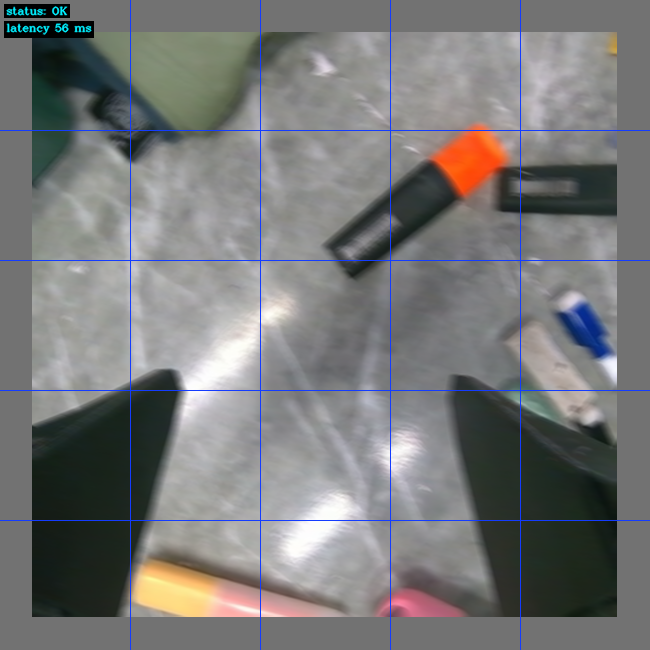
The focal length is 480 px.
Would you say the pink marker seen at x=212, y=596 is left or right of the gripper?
Left

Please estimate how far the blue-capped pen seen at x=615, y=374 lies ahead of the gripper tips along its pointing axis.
2.6in

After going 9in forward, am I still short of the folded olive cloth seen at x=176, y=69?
No

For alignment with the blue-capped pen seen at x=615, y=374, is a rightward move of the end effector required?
Yes

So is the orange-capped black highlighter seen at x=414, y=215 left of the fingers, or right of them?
Right

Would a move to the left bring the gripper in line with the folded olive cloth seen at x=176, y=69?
Yes

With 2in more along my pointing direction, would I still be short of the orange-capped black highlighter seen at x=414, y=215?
Yes

